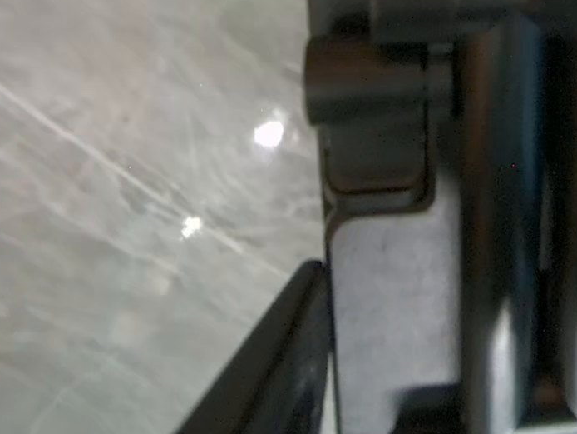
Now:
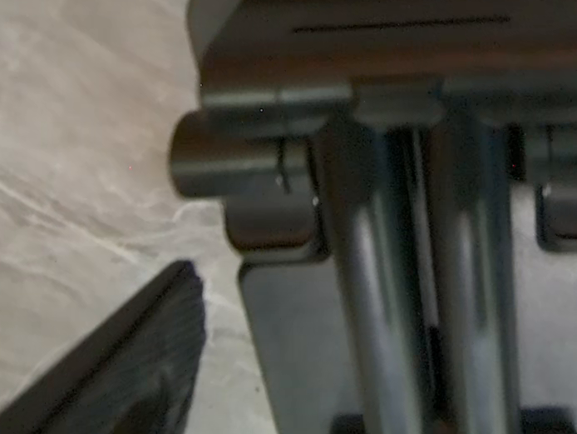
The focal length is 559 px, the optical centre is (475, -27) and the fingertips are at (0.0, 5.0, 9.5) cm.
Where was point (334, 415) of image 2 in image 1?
[406, 400]
